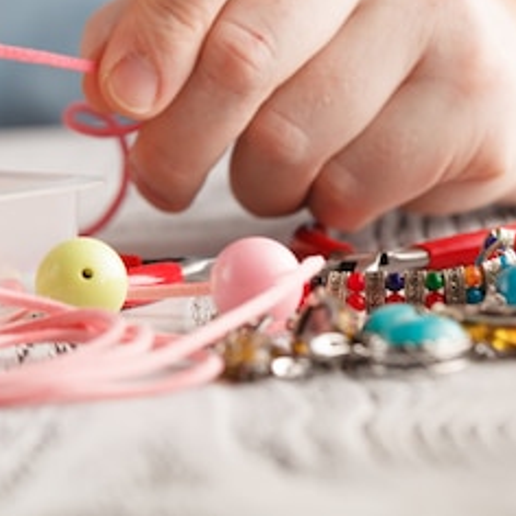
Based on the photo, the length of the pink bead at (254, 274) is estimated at 2.1 cm.
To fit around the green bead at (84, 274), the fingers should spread 2.1 cm.
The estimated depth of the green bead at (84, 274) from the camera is 59.7 cm.
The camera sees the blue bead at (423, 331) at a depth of 54.5 cm.
